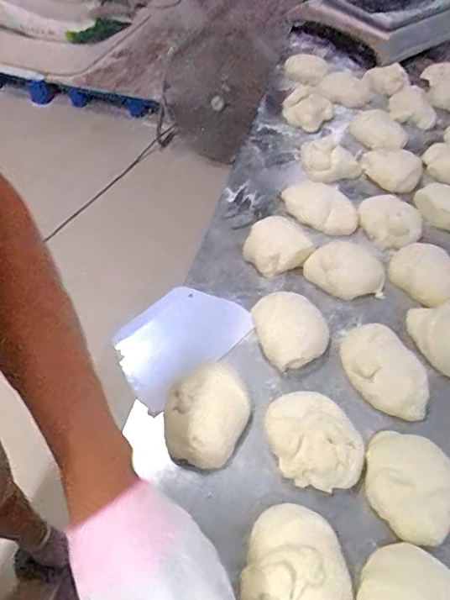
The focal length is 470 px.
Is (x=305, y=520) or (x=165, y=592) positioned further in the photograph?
(x=305, y=520)

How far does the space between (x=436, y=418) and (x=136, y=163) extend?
7.430 ft

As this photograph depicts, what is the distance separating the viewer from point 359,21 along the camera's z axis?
1204 millimetres

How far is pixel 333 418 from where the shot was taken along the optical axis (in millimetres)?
524

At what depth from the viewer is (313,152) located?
893 millimetres

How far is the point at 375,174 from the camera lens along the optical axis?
35.07 inches

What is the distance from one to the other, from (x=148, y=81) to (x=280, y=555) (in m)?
2.608

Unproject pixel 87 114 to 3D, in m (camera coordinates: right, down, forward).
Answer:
(-0.767, -1.035, 2.650)

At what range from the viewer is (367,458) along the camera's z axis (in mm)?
509

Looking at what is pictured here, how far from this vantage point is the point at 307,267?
0.713 meters

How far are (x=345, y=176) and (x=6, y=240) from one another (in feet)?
2.271

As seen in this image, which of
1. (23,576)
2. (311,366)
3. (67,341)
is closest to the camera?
(67,341)

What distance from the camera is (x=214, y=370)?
1.909 feet

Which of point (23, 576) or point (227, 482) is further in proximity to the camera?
point (23, 576)

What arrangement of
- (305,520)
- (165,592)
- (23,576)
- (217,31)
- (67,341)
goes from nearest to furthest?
(165,592) < (67,341) < (305,520) < (23,576) < (217,31)

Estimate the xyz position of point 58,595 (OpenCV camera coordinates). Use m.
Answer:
(-0.393, 0.696, 1.118)

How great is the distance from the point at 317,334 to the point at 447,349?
17.7 cm

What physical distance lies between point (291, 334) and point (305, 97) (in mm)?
660

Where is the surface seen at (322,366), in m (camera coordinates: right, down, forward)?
(0.126, 0.086, 0.611)

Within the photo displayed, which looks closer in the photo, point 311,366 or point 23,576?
point 311,366

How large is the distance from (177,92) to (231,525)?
2.316 m

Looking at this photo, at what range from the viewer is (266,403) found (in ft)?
1.911

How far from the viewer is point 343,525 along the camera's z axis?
491mm
